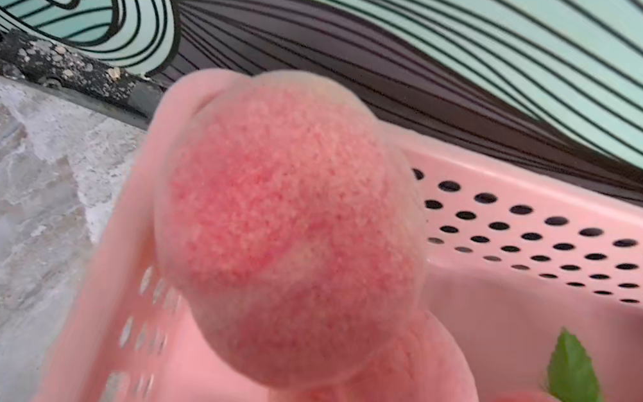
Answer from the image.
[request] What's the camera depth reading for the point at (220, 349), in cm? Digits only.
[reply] 10
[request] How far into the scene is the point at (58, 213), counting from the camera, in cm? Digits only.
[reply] 20
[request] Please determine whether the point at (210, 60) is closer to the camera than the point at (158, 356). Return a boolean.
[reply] False
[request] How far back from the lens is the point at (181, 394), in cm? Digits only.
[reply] 18
